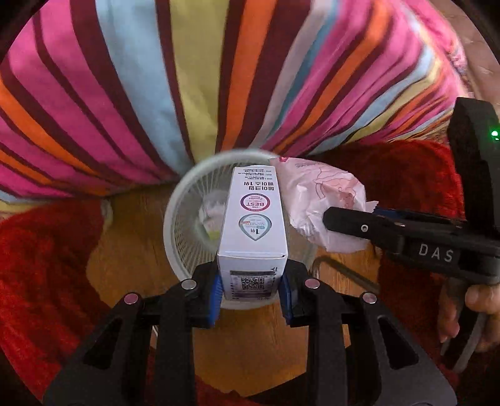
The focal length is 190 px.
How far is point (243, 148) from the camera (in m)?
0.271
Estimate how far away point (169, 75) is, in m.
0.097
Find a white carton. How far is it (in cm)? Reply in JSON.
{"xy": [252, 254], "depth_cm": 7.6}
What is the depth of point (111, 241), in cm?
41.5
